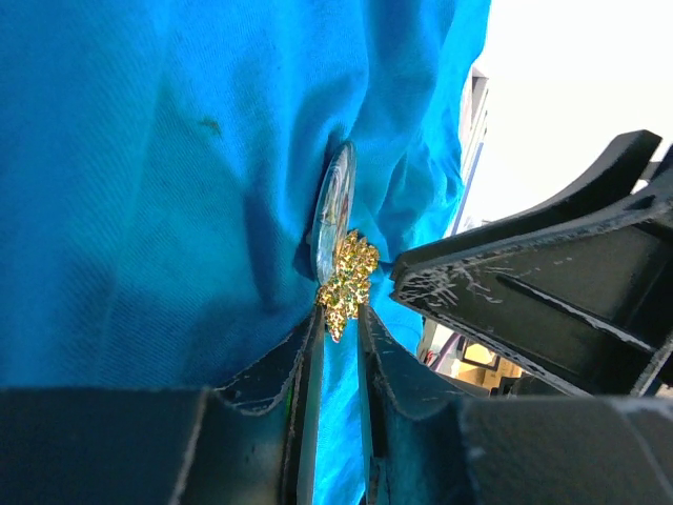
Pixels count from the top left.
Seen from the camera, the spot at (253, 152) lies at a depth of 9.3 cm.
distance from the spot at (253, 152) to the spot at (547, 173) is roughly 48.7 cm
Of the spot at (525, 76) and the spot at (163, 263), the camera is closer to the spot at (163, 263).
Looking through the camera, the spot at (612, 32) is about 31.2 cm away.
Of the spot at (547, 173) and the spot at (230, 125), the one sitting further away is the spot at (547, 173).
The camera is separated from the spot at (498, 312) by 14.4 cm.
